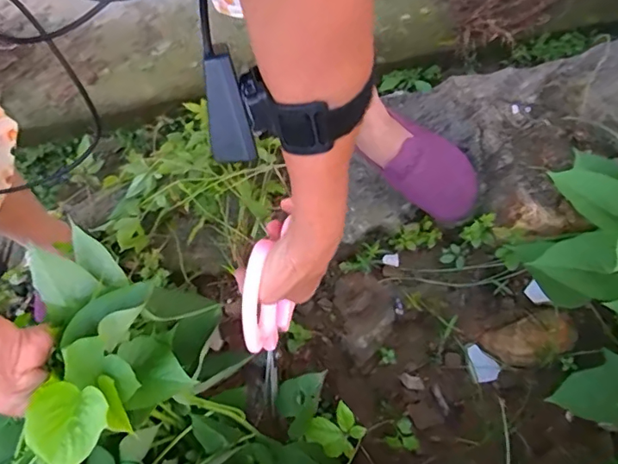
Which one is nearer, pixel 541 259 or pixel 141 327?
pixel 141 327

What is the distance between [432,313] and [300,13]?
18.13 inches

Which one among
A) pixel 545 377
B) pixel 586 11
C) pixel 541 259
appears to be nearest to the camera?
pixel 541 259

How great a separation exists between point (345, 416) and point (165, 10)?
1916 mm

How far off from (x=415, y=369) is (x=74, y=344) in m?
0.41

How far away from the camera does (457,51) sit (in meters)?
1.71

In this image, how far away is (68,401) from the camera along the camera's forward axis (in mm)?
373

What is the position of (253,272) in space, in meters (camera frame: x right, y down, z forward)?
(-0.043, 0.032, 0.405)

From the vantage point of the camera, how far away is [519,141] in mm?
623

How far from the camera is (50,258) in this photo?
420 mm

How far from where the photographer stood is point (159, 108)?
5.956 feet

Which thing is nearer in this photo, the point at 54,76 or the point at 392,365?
the point at 392,365

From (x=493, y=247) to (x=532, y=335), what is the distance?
11.7 centimetres

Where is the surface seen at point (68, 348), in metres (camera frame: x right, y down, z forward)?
(-0.172, 0.084, 0.373)

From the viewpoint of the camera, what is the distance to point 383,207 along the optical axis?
67.3 cm

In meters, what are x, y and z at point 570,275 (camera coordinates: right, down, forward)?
(0.252, 0.042, 0.480)

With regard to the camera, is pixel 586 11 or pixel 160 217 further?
pixel 586 11

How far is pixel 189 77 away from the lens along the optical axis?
1.83 meters

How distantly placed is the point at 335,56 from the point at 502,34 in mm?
1699

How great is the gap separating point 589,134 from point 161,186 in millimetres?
599

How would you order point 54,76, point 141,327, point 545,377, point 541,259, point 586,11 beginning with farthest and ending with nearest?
point 54,76 > point 586,11 > point 545,377 > point 541,259 > point 141,327

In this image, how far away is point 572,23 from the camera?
66.91 inches

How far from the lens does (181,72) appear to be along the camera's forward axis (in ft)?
6.05
